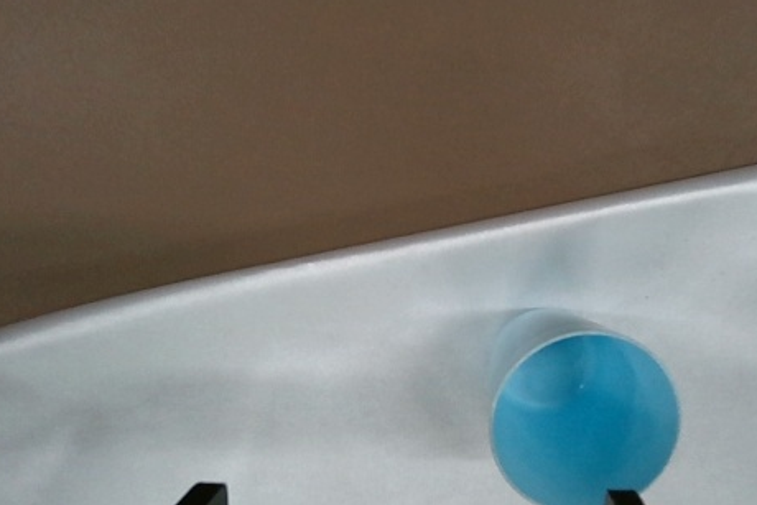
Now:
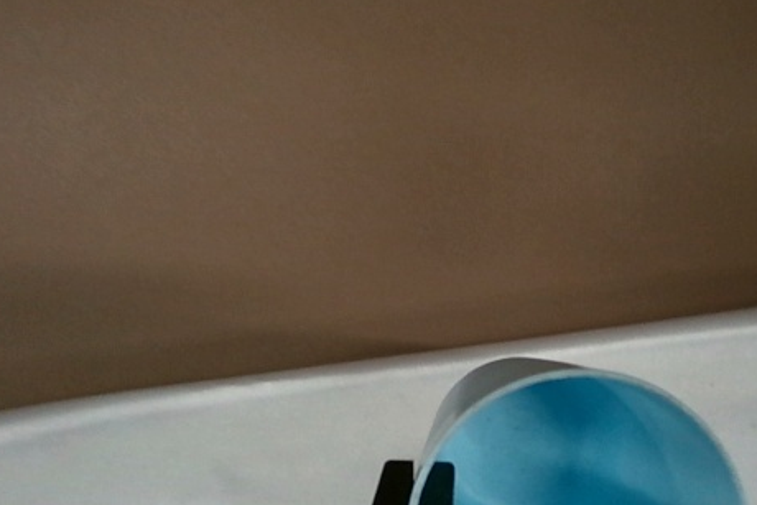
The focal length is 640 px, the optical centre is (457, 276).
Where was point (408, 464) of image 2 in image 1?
on the gripper
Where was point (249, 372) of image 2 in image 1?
[290, 257]
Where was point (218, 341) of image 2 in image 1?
[260, 232]
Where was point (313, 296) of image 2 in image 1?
[340, 187]
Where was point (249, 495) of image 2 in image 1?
[301, 361]
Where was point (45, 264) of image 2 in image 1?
[98, 174]
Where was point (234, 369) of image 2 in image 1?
[276, 256]
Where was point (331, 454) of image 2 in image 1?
[368, 321]
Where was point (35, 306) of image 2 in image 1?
[94, 213]
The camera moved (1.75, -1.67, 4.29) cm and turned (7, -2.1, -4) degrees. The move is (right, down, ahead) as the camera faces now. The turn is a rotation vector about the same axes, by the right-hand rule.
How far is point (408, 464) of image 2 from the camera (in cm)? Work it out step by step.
Match in image 1: it moves with the camera, so can't triangulate
Depth ≈ 16.0 cm
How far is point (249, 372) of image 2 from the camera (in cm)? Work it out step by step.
Match in image 1: (290, 257)
Lens distortion: small
With the camera's turn undone = (290, 257) rotated by (-7, 2.1, 4) degrees = (313, 324)
Parallax in x = 313 - 249 = 64 px
Pixels from centre = 313 - 457 = -144 px
Depth = (focal length * move right - pixels from centre * move ahead) / parallax = (640 * 1.75 - (-144) * 4.29) / 64 = (1120 - (-617.76)) / 64 = 1737.76 / 64 = 27.2 cm
